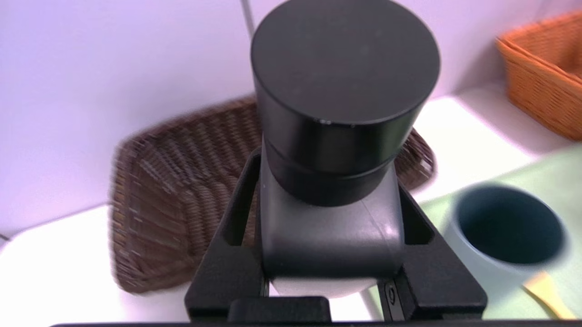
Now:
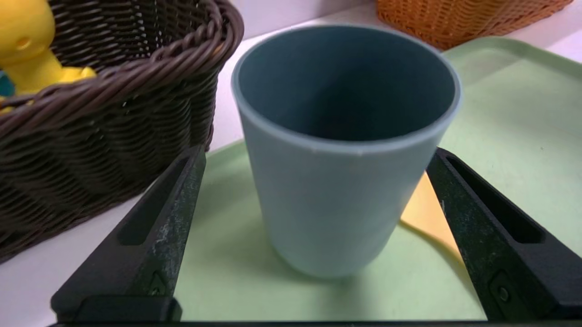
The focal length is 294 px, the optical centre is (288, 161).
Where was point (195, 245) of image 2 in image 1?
hidden
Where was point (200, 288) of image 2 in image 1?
hidden
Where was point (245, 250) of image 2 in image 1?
hidden
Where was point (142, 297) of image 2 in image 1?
on the gripper
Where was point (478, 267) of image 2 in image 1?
on the gripper
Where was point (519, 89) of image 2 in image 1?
out of view
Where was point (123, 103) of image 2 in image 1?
hidden
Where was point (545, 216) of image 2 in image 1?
out of view
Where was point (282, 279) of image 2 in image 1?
hidden
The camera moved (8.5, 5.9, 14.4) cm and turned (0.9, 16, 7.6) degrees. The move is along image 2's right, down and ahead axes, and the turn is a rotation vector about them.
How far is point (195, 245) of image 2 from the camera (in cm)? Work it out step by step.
In image 1: hidden, so can't triangulate
Depth by eye ≈ 16.8 cm
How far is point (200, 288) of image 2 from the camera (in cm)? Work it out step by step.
In image 1: hidden, so can't triangulate
Depth by eye ≈ 15.3 cm
